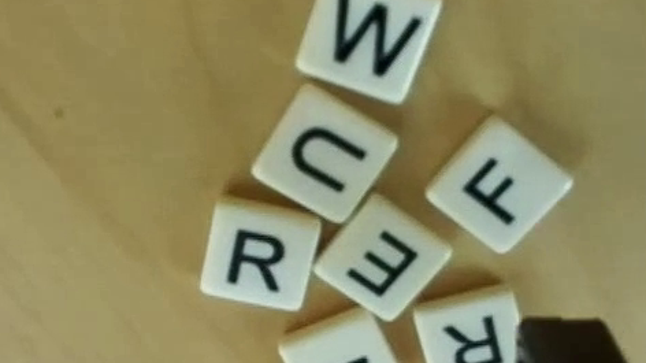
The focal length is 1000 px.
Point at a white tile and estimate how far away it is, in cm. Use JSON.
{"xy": [372, 18], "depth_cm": 15.7}
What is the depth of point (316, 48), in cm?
15.9
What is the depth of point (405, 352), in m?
0.192
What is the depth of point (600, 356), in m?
0.152
